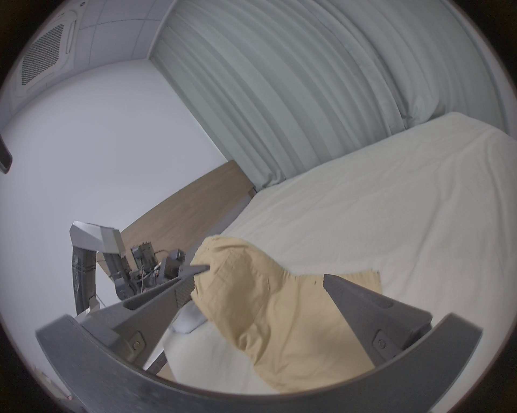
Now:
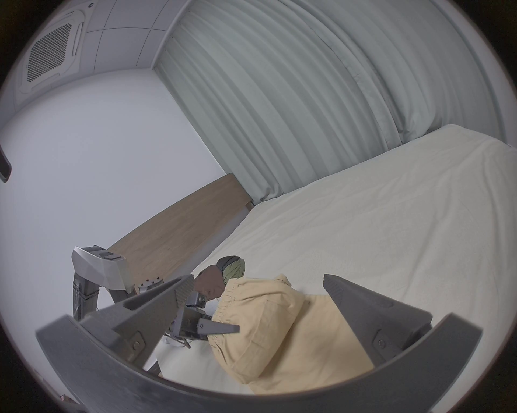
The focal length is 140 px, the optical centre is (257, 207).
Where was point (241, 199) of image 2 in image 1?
[244, 186]
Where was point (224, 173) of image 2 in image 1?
[226, 160]
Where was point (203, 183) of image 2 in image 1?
[205, 171]
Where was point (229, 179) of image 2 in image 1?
[231, 166]
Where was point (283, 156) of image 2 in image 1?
[285, 141]
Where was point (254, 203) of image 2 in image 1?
[257, 190]
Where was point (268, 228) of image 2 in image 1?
[271, 213]
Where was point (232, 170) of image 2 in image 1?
[233, 157]
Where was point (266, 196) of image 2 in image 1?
[269, 182]
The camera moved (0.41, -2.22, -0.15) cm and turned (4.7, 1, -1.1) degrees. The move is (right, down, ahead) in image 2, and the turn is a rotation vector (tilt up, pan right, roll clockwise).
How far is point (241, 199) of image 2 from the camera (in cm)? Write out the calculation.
Same point in image 1: (244, 186)
Lens distortion: small
Corrected for the turn = (244, 186) rotated by (-4.7, -1, 1.1) degrees = (242, 197)
Parallax in y = 197 − 199 = -2 px, too small to triangulate
Depth by eye ≈ 150.4 cm
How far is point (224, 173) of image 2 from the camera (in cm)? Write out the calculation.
Same point in image 1: (226, 160)
Lens distortion: small
Corrected for the turn = (226, 160) rotated by (-4.7, -1, 1.1) degrees = (225, 172)
Parallax in x = 225 − 224 = 1 px, too small to triangulate
Depth by eye ≈ 153.9 cm
